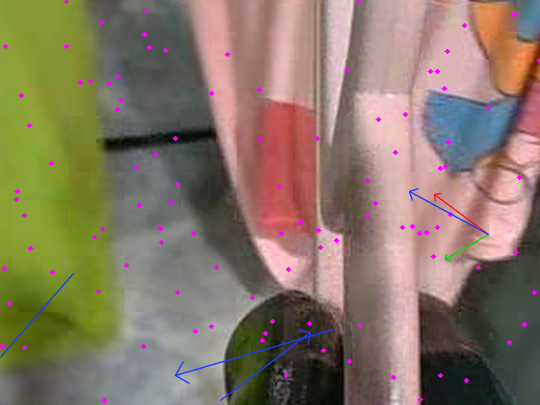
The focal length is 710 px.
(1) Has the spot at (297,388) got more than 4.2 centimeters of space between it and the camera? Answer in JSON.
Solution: {"answer": true}
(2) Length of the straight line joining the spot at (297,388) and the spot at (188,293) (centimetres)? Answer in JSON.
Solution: {"answer_cm": 84.1}
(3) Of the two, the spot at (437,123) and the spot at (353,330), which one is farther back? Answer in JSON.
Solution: {"answer": "spot at (437,123)"}
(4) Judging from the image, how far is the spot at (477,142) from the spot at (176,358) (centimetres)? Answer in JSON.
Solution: {"answer_cm": 51.8}
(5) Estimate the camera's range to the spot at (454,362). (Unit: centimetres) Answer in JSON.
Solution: {"answer_cm": 6.9}
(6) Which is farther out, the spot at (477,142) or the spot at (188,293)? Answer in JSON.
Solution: {"answer": "spot at (188,293)"}
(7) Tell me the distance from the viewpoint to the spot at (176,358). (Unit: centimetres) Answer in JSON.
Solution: {"answer_cm": 84.4}
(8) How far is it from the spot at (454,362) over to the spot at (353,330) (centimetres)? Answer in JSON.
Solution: {"answer_cm": 1.2}
